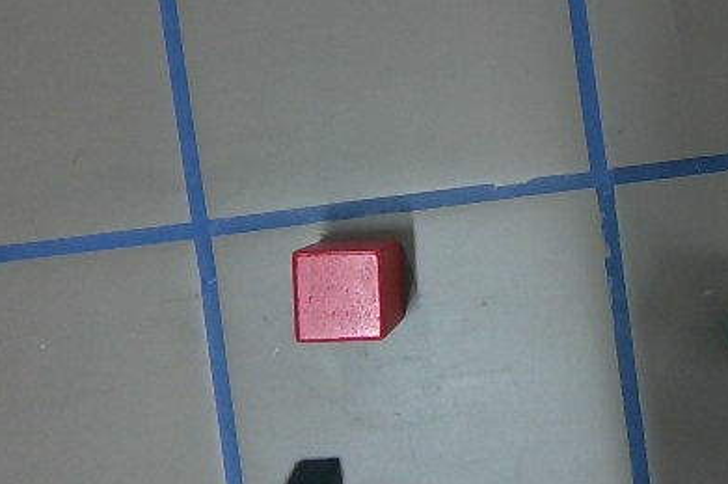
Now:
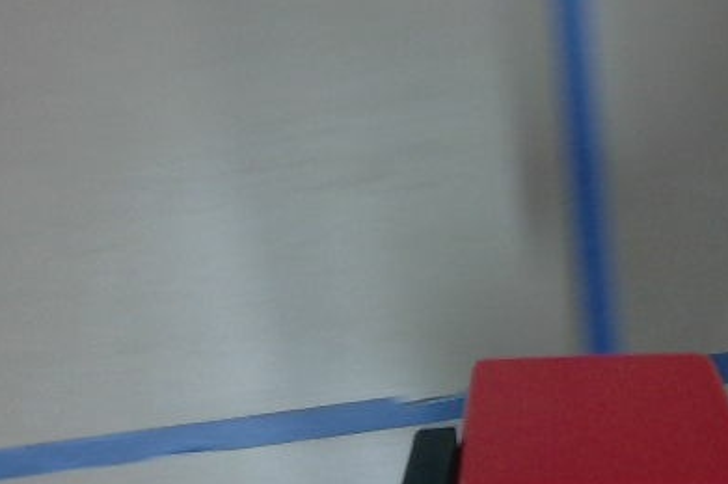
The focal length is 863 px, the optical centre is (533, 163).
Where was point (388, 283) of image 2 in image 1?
[486, 123]
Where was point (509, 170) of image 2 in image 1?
[550, 64]
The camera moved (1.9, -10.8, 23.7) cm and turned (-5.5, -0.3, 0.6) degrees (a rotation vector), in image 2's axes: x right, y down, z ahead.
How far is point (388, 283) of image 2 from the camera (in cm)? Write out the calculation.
In image 1: (486, 123)
Lens distortion: small
With the camera's turn undone = (486, 123) rotated by (5.5, 0.3, -0.6) degrees = (489, 40)
Shift in y = 40 - 283 = -243 px
Pixels from centre = 40 - 163 = -123 px
Depth = (focal length * move down - pixels from centre * move ahead) / shift = (863 * (-10.8) - (-123) * 23.7) / (-243) = (-9320.4 - (-2915.1)) / (-243) = -6405.3 / (-243) = 26.4 cm
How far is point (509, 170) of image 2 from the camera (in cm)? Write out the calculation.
In image 1: (550, 64)
Lens distortion: small
With the camera's turn undone = (550, 64) rotated by (5.5, 0.3, -0.6) degrees = (553, -21)
Shift in y = -21 - 170 = -191 px
Pixels from centre = -21 - 163 = -184 px
Depth = (focal length * move down - pixels from centre * move ahead) / shift = (863 * (-10.8) - (-184) * 23.7) / (-191) = (-9320.4 - (-4360.8)) / (-191) = -4959.6 / (-191) = 26.0 cm
